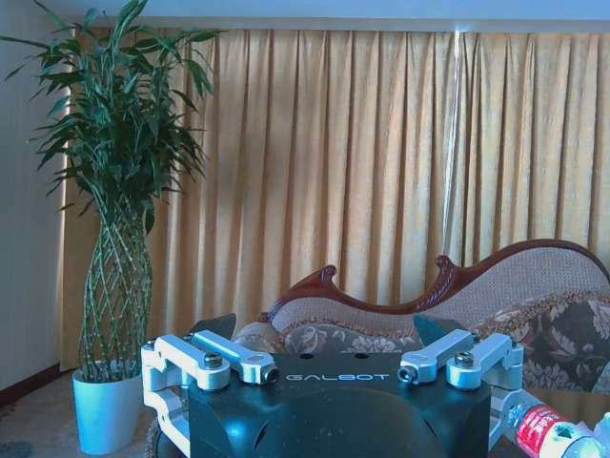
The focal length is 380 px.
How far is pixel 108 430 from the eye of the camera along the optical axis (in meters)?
1.70

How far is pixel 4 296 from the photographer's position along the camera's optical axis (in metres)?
2.08

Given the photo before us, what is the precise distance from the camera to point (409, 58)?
92.43 inches

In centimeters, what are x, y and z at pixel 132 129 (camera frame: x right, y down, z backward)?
(-79.2, -47.8, -170.4)

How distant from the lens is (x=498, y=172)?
2.35m

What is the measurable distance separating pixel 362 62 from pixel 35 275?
7.970ft

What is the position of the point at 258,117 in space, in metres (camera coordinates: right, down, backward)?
(-0.309, -0.751, -2.422)

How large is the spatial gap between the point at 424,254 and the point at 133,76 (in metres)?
1.83

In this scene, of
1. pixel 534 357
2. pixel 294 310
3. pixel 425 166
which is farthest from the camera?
pixel 425 166

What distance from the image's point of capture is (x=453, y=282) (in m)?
1.84

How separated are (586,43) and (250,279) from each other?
256.8 centimetres

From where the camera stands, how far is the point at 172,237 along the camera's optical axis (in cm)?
245.2

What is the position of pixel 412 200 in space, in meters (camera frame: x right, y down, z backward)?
(0.661, -0.208, -2.347)

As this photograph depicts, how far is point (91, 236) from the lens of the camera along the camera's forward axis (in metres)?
2.46

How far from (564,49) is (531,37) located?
0.21 metres

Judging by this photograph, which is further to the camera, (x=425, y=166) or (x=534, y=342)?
(x=425, y=166)

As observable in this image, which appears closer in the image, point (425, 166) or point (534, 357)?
point (534, 357)

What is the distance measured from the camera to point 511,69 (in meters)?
2.34

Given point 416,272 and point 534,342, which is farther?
point 416,272

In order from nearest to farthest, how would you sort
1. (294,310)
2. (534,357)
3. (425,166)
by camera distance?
(534,357)
(294,310)
(425,166)

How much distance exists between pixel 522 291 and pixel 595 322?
0.29 meters

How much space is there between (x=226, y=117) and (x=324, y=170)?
725mm

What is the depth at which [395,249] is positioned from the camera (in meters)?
2.38
